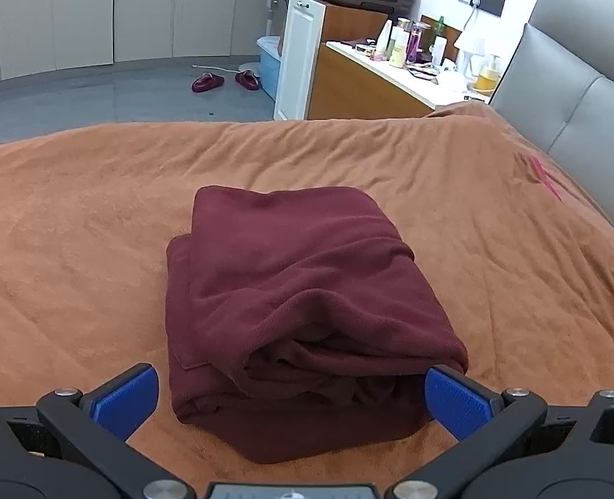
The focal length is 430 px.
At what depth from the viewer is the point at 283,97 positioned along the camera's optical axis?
198.4cm

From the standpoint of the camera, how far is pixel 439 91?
117.7cm

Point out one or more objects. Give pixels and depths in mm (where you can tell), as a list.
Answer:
- dark red pants (290, 296)
- orange bedspread (4, 256): 416 mm
- cluttered dresser (404, 73): 1260 mm

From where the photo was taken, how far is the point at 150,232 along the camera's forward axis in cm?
49.5

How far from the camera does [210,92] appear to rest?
2.405 meters

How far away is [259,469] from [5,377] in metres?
0.249

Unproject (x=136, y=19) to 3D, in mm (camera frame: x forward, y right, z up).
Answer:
(2367, -1114, 1547)

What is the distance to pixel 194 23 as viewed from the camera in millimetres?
2547

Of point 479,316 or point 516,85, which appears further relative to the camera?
point 516,85

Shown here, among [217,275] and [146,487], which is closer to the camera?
[146,487]

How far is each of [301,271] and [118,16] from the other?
109.88 inches

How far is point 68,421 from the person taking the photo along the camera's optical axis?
74 millimetres

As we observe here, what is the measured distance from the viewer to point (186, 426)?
0.305 metres

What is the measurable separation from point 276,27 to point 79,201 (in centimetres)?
253.5

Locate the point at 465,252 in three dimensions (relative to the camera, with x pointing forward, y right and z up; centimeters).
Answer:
(56.4, 22.1, -0.3)

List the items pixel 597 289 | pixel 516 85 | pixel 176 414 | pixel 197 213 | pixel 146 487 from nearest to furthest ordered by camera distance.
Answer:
pixel 146 487 → pixel 176 414 → pixel 197 213 → pixel 597 289 → pixel 516 85

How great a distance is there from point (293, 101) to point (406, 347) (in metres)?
1.797

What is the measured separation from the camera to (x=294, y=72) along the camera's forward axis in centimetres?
182.3
